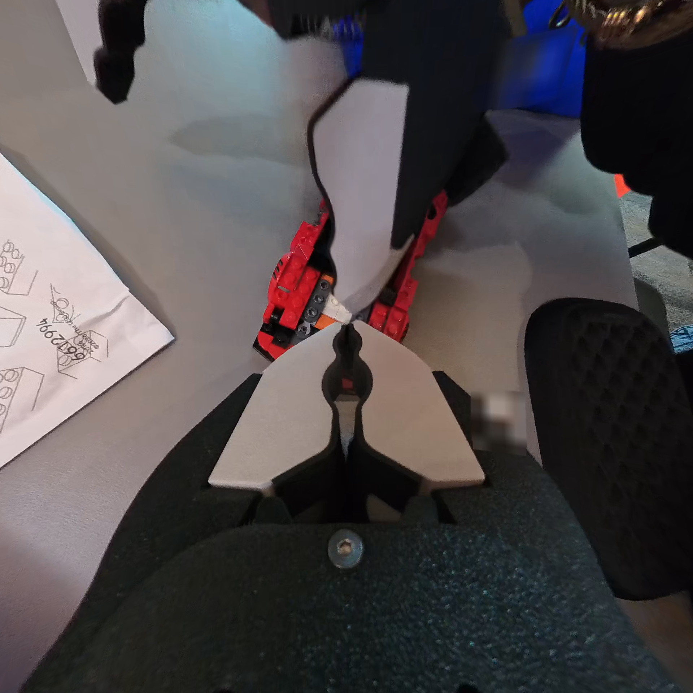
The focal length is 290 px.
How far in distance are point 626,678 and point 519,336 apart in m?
0.19

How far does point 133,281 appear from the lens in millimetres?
139

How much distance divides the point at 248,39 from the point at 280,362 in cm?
23.3

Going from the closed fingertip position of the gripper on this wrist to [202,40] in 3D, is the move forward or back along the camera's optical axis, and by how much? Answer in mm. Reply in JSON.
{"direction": "forward", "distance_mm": 39}

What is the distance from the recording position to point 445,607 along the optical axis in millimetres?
43

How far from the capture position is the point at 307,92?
0.20 m

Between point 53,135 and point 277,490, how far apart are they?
20.5 centimetres

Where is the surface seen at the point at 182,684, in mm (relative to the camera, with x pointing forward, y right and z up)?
(37, -21, -43)

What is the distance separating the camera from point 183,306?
5.64 inches

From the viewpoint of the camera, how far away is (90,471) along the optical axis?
0.12m

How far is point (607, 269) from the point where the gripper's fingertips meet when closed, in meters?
0.25

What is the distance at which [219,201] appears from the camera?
16.1 centimetres

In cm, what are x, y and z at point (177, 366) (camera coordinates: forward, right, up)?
(13.6, -7.9, -1.0)

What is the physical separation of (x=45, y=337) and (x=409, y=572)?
15.6 centimetres

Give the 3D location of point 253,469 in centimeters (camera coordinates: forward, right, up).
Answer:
(6.7, -2.2, -2.8)

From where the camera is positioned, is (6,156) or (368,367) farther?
(6,156)

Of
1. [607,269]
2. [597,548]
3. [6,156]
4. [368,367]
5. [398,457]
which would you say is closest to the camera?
[398,457]

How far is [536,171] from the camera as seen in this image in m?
0.25

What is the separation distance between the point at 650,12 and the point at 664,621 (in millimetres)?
306

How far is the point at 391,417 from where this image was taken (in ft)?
0.26

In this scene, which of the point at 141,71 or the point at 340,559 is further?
the point at 141,71

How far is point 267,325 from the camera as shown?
0.474 ft

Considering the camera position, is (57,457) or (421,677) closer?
(421,677)

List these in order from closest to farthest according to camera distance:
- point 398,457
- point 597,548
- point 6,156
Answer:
point 398,457
point 6,156
point 597,548

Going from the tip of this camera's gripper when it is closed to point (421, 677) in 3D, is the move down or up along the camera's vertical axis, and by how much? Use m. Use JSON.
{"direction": "down", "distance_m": 0.051}

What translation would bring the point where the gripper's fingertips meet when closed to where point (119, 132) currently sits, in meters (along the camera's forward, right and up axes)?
(0.010, -0.120, 0.105)

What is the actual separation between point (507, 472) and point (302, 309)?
105 millimetres
